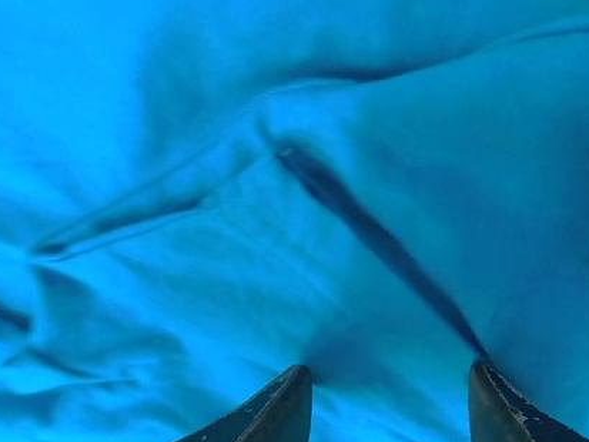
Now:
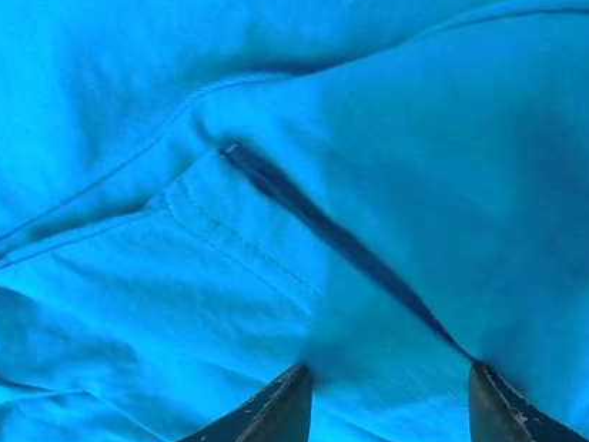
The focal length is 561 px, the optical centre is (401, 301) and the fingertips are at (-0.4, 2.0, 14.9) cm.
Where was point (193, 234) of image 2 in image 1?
[243, 233]
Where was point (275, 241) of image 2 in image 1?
[321, 244]
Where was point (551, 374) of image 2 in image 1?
[585, 386]
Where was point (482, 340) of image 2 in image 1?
[516, 349]
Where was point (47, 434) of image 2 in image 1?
[95, 419]
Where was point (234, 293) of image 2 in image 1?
[276, 293]
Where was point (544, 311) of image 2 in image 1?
[581, 322]
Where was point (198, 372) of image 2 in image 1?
[240, 367]
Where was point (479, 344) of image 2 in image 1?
[513, 353]
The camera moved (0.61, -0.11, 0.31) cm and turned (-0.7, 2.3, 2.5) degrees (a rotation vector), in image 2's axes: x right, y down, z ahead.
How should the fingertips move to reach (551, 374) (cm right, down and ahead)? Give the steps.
In image 1: (585, 386)
Lens distortion: too large to triangulate
Depth ≈ 14.8 cm
Right of the camera = (x - centre x) · depth / focal length = (551 - 401) · 14.8 / 561 = 4.0 cm
Down from the camera = (y - centre y) · depth / focal length = (374 - 301) · 14.8 / 561 = 1.9 cm
Offset = (right, down, depth) - fingertips = (4.0, 1.9, 14.8) - (-0.4, 2.0, 14.9) = (4.4, -0.1, -0.1) cm
Between the fingers? maybe
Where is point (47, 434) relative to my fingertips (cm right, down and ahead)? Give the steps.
In image 1: (95, 419)
Lens distortion: small, but the shift is too small to rely on once the turn is undone
Depth ≈ 17.5 cm
Right of the camera ≈ -11.2 cm
Down from the camera ≈ 4.2 cm
Offset = (right, down, depth) - fingertips = (-11.2, 4.2, 17.5) - (-0.4, 2.0, 14.9) = (-10.8, 2.2, 2.6) cm
Between the fingers? no
